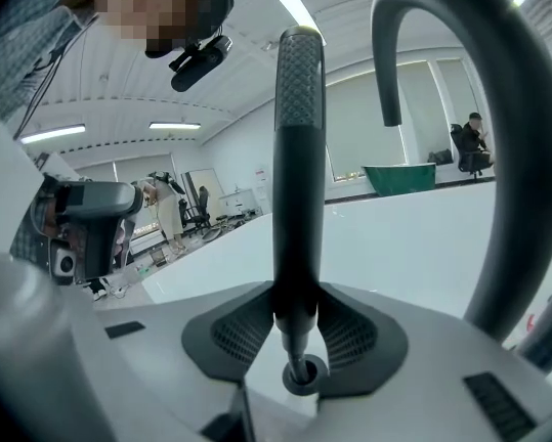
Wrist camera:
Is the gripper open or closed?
Closed around an object
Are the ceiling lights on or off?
The ceiling lights are on.
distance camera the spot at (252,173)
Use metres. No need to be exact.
4.6 meters
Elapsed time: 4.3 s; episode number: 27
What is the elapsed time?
The elapsed time is 4.3 s.
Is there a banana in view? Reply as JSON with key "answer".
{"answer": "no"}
